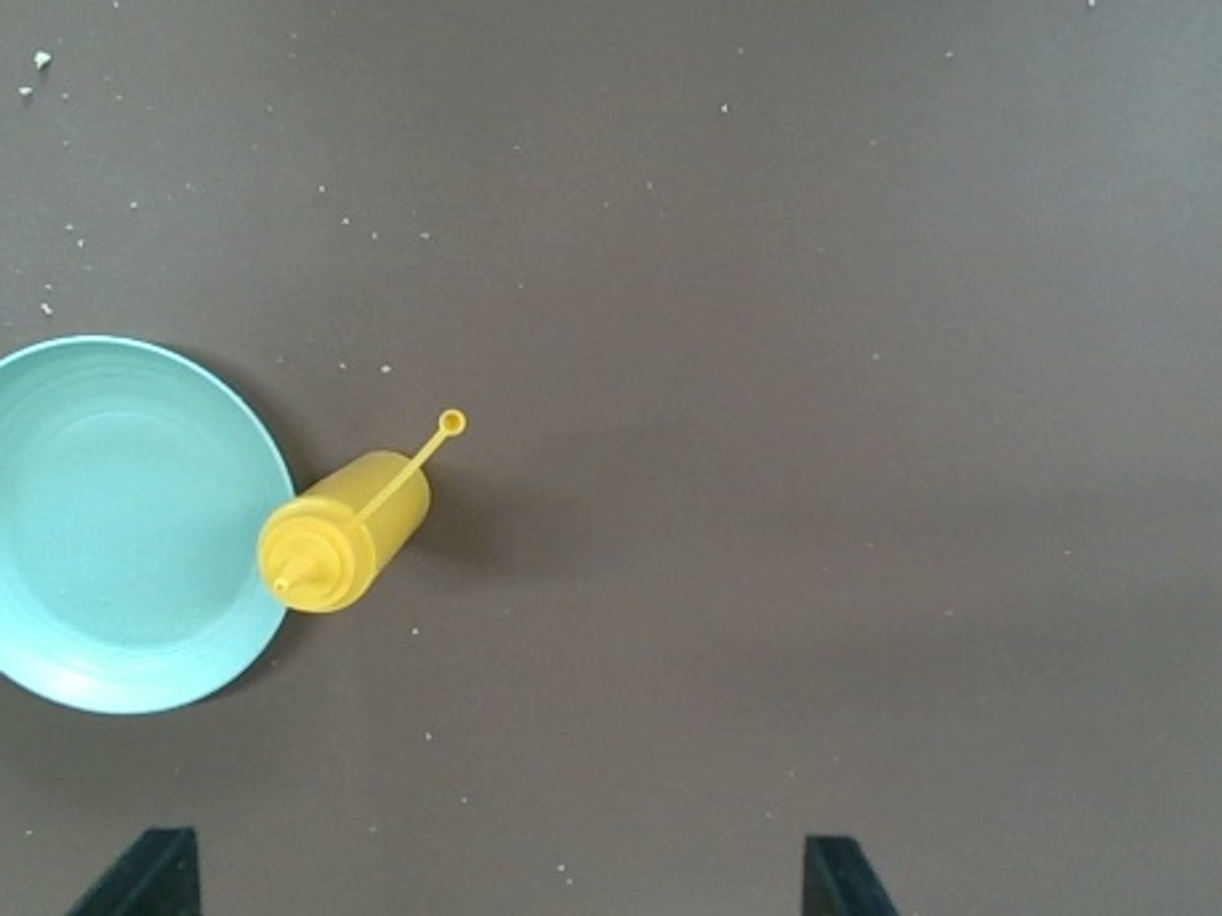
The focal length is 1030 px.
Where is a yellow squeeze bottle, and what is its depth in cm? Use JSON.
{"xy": [326, 544], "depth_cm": 39.4}
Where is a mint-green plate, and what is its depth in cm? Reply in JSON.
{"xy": [102, 480], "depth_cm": 54.3}
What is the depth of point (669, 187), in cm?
52.0
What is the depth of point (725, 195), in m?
0.52
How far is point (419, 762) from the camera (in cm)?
57.3
